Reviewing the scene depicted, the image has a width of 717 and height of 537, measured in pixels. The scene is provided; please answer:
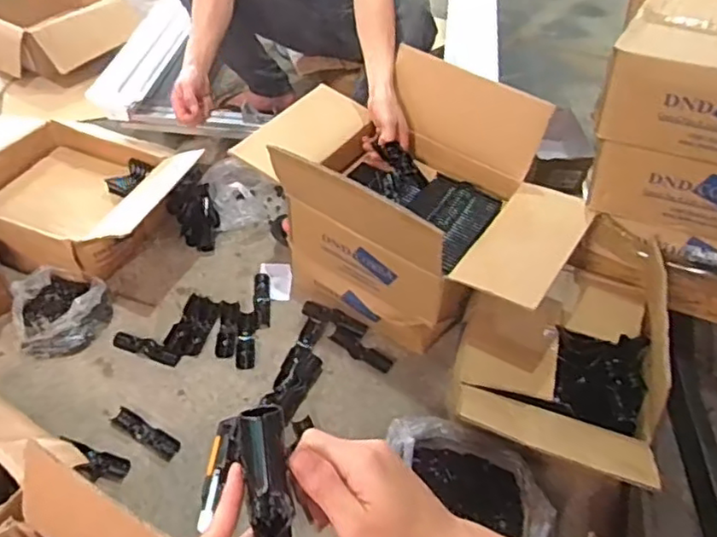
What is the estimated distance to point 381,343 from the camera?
1160 mm

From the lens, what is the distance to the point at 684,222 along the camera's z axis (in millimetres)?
959

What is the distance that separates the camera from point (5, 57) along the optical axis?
5.567 feet

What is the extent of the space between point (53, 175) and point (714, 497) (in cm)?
135.3

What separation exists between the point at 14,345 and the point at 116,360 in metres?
0.199

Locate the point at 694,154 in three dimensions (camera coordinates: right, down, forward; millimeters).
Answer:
(466, -158, 874)

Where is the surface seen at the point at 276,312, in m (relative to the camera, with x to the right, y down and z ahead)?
(-0.157, 0.084, 1.210)

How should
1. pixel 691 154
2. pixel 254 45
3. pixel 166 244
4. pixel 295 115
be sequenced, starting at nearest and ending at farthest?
pixel 691 154 < pixel 295 115 < pixel 166 244 < pixel 254 45

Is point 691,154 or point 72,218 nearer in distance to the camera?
point 691,154

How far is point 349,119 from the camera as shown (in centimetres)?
117.6

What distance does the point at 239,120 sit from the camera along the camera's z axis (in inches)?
53.03

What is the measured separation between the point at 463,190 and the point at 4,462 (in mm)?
825

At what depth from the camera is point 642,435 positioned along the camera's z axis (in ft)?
2.939

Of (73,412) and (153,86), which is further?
(153,86)

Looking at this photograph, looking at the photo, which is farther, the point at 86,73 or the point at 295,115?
the point at 86,73

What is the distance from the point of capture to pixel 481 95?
1.094 meters

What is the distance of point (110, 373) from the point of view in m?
1.102

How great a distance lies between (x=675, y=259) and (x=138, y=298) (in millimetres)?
954

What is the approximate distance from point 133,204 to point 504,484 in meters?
0.831

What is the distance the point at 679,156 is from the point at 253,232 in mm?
835

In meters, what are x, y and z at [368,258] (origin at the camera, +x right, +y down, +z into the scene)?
(0.016, -0.016, 1.023)

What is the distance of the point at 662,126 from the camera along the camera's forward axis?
86.6 cm

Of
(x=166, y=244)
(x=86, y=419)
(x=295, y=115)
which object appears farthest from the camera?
(x=166, y=244)
